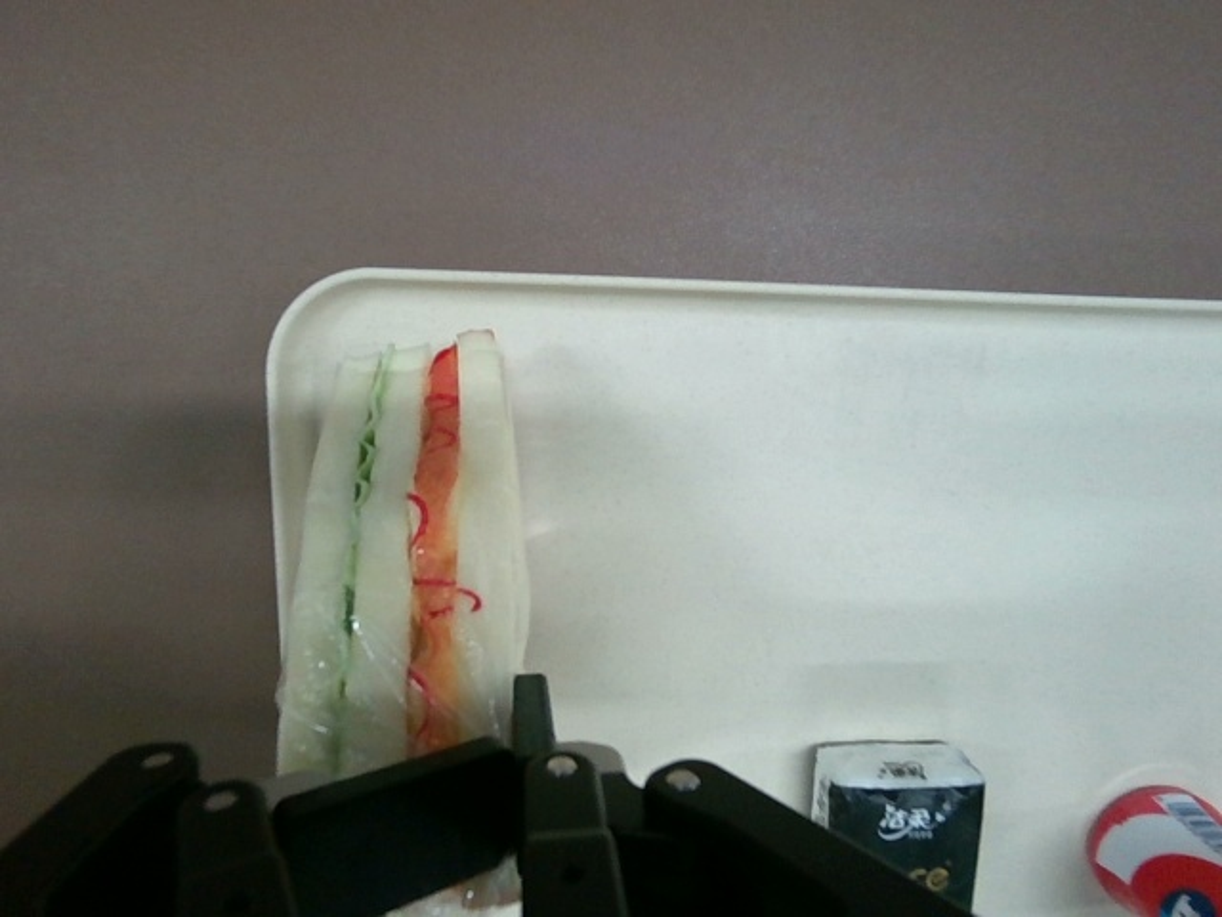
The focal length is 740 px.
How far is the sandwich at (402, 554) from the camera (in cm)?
16.8
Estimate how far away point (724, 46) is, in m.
0.233
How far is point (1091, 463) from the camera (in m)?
0.258
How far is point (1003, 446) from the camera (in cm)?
25.6
